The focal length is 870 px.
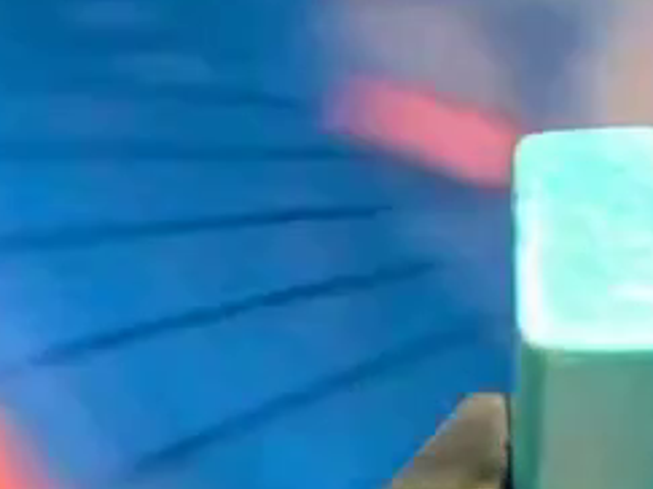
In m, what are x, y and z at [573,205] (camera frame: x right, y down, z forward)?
(0.022, -0.003, 0.074)

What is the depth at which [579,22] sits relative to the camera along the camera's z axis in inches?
12.27

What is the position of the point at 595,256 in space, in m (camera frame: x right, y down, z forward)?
(0.023, 0.001, 0.070)

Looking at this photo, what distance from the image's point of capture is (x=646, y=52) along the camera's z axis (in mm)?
300

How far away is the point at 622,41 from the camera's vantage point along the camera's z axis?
0.304 meters

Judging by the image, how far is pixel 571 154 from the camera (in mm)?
77

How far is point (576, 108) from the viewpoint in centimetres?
31.1

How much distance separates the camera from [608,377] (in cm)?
6.6

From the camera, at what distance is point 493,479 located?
7.7 cm

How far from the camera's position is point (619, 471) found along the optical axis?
7.3cm

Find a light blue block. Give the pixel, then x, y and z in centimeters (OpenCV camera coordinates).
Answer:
(611, 302), at (2.3, 0.5, 6.7)
